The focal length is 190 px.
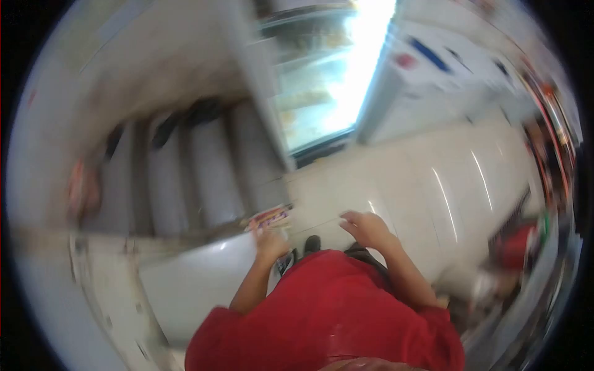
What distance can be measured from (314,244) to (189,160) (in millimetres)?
1070

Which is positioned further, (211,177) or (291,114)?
(211,177)

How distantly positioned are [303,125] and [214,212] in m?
0.776

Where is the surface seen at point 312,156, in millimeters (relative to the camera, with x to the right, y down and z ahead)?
(108, -244, 1336)

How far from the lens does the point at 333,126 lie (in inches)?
49.27

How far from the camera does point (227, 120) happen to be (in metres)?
1.306

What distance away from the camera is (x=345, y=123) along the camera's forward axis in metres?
1.255

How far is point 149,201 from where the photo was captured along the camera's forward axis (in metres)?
0.950

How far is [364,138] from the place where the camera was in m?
1.361

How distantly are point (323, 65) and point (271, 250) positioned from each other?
2.509ft

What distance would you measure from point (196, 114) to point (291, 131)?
769 millimetres

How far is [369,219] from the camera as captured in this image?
0.419 m

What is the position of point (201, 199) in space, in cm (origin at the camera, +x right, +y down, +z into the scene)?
(-62.4, 5.8, 113.4)

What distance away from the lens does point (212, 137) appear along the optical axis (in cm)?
125.9

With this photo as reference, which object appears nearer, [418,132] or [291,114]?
[291,114]

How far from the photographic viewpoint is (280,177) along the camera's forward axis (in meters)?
1.415

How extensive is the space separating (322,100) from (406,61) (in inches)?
20.24

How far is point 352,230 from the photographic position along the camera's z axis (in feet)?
1.485

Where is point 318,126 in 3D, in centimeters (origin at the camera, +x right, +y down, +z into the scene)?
(13.8, -41.2, 116.2)

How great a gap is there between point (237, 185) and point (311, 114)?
0.672 m
